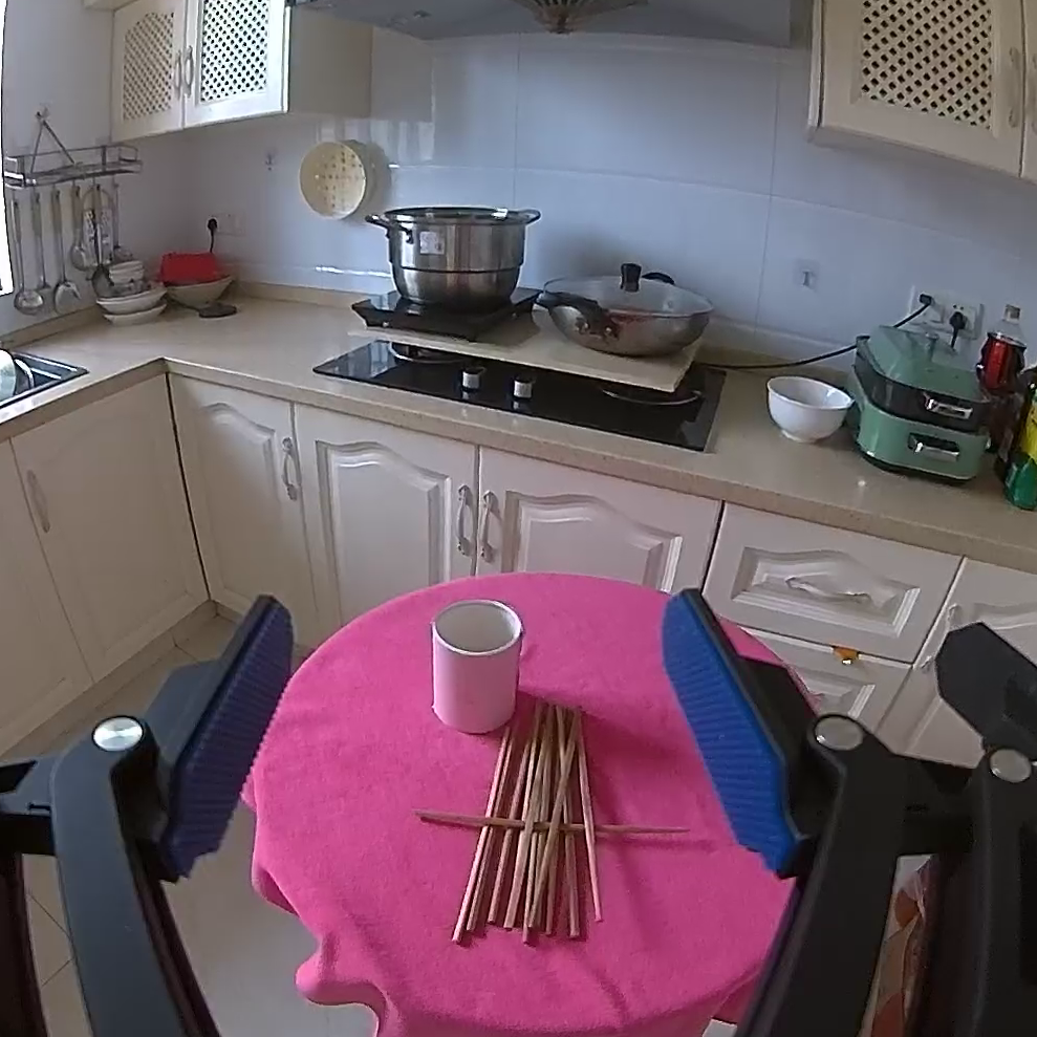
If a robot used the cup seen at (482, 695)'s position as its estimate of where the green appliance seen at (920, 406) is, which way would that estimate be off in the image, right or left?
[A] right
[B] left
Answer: B
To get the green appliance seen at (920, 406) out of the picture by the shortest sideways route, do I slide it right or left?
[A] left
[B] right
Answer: B
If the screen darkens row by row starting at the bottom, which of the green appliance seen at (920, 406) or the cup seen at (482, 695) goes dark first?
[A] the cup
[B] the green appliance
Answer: A
